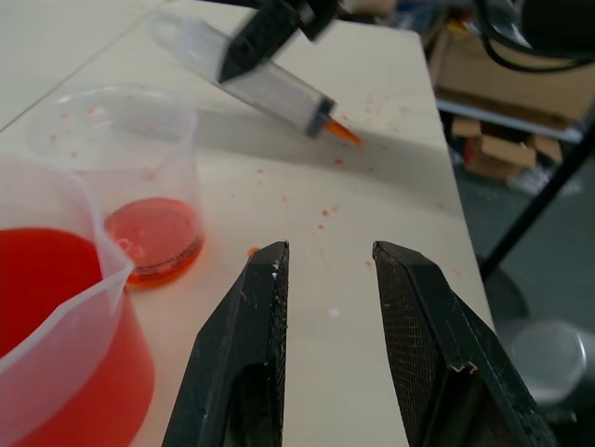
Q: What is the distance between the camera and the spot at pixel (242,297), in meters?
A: Around 0.071 m.
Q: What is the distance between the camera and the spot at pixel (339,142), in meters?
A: Around 0.339 m.
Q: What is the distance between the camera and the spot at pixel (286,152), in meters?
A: Around 0.318 m.
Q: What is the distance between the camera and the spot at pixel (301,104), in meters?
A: Around 0.282 m.
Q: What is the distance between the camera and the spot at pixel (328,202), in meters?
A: Around 0.281 m.
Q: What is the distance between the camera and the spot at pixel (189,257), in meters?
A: Around 0.223 m.
